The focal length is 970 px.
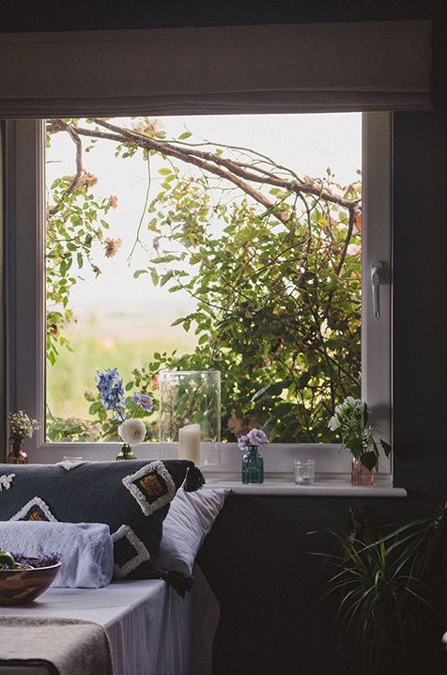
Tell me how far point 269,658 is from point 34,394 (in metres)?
1.31

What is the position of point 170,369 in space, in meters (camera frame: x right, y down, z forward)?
(-0.20, 0.12, 3.73)

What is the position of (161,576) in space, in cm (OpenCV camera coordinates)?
(-18, 72, 290)

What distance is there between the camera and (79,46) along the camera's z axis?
11.7ft

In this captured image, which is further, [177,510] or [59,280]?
[59,280]

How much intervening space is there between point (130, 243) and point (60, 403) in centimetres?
68

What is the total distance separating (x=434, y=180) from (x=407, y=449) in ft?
3.19

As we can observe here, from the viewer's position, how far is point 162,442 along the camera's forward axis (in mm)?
3625

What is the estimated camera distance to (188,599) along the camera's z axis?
10.6 ft

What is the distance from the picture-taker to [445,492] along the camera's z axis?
344 centimetres

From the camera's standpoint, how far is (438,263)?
11.4ft

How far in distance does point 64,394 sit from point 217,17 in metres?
1.54

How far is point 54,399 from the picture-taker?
3773 millimetres

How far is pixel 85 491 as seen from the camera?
301cm

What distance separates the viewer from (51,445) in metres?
3.72

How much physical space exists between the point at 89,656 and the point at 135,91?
2.11 meters

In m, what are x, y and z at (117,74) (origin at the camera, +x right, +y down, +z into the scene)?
(-0.39, -0.96, 3.54)

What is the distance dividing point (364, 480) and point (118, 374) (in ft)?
3.31

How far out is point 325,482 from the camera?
357cm
